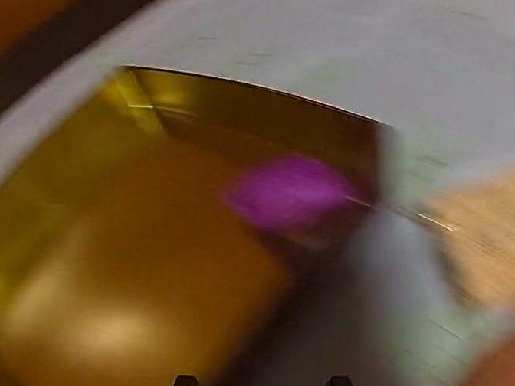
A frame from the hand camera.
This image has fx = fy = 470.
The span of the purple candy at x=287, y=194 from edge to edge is 63 mm.
